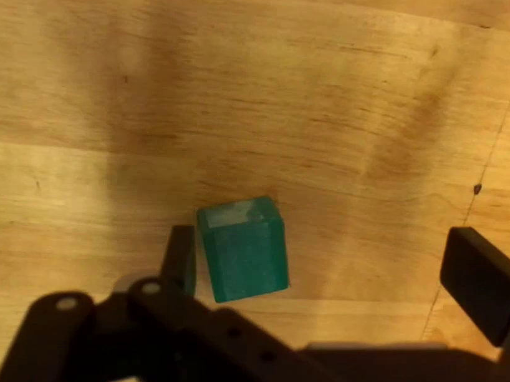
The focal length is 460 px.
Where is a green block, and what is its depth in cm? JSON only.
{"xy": [240, 227], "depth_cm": 20.8}
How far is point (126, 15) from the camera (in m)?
0.189
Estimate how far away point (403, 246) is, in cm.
26.1
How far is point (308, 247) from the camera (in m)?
0.251
